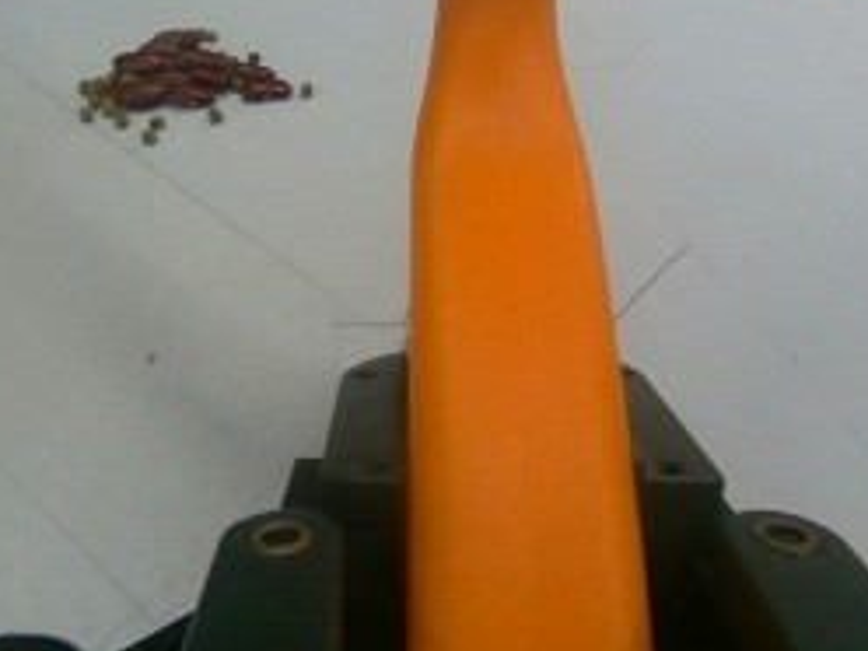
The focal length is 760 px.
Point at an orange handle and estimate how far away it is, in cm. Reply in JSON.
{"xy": [530, 631], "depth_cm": 7.0}
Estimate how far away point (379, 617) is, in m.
0.079
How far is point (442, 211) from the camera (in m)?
0.095
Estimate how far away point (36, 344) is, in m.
0.202
